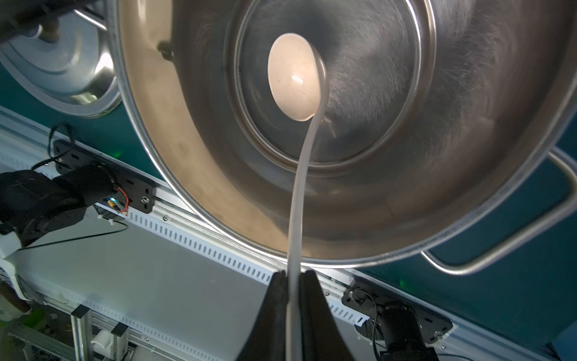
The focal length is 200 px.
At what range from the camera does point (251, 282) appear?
16.90 inches

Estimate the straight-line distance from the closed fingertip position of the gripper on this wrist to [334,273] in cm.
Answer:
33.0

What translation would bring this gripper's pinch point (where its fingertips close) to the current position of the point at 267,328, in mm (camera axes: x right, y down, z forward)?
(-11, -6, -32)

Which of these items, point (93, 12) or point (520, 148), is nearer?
point (520, 148)

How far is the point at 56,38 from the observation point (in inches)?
11.30

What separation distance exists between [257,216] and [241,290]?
327 millimetres

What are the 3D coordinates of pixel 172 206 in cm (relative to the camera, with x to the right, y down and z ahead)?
(-22.3, 6.0, 38.9)

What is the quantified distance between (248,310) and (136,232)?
294mm

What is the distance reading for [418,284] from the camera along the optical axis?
364 millimetres

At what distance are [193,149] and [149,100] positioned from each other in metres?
0.047

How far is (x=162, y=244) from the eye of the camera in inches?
16.97

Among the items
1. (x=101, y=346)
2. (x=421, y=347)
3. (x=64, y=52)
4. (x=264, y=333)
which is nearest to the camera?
(x=264, y=333)

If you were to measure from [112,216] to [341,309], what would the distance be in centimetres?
51.2

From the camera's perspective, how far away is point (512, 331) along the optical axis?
0.367 m

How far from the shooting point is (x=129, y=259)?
0.468 m

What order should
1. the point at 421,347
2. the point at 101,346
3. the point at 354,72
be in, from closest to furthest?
the point at 354,72 < the point at 421,347 < the point at 101,346

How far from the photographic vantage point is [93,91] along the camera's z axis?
31.7cm

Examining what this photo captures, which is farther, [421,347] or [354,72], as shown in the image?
[421,347]

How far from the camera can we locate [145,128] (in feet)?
0.467

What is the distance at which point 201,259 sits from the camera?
429 millimetres

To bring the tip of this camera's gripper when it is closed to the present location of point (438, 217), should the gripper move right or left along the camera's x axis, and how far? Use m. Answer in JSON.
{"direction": "right", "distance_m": 0.108}

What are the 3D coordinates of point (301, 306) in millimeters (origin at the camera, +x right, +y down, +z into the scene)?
(5, 46, 74)

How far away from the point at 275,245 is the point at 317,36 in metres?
0.235

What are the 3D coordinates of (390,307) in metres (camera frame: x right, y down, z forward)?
(0.195, 0.238, 0.383)

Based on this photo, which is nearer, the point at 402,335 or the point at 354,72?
the point at 354,72

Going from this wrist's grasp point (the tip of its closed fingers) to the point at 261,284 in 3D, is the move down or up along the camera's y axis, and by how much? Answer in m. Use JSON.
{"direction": "down", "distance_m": 0.169}

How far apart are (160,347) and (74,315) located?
9.86 inches
